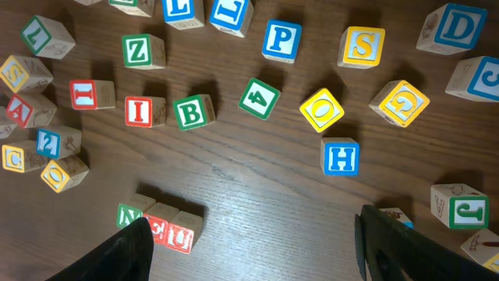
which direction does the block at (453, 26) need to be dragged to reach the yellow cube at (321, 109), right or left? Left
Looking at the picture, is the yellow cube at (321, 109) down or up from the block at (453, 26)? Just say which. Down
